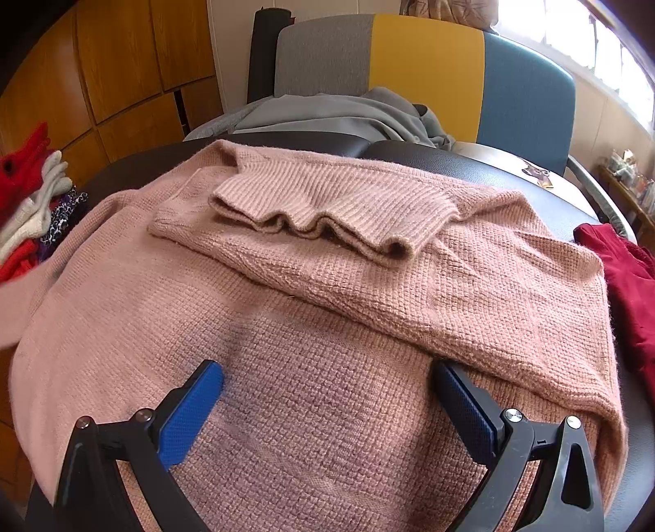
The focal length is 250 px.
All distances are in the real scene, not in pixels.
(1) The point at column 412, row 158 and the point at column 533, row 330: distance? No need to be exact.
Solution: 260 millimetres
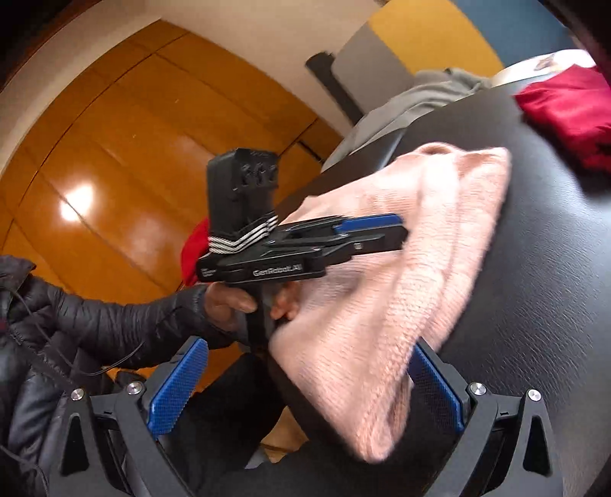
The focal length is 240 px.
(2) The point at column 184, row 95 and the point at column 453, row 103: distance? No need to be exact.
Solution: 1532 millimetres
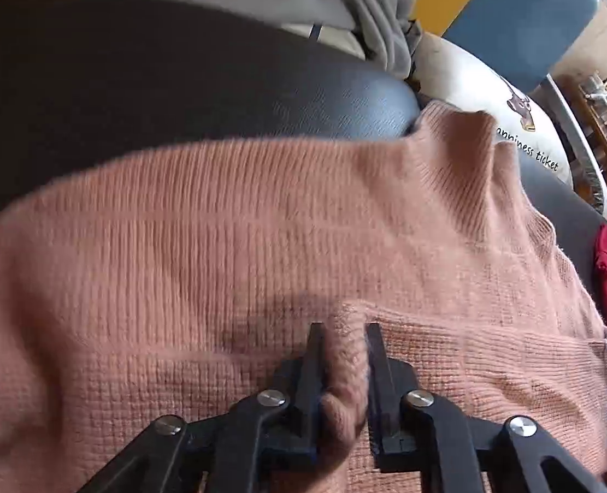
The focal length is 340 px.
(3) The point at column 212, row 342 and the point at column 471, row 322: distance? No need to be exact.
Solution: 131 millimetres
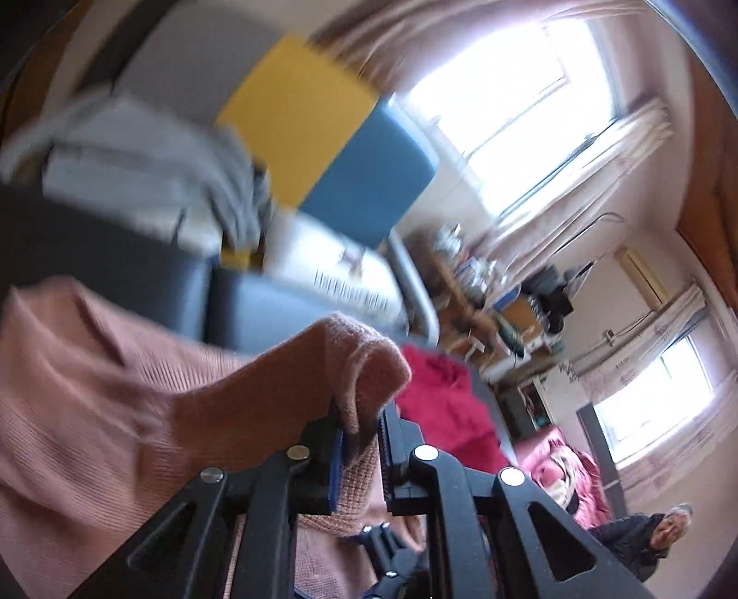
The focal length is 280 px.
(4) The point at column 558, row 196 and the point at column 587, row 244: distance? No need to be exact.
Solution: 897 millimetres
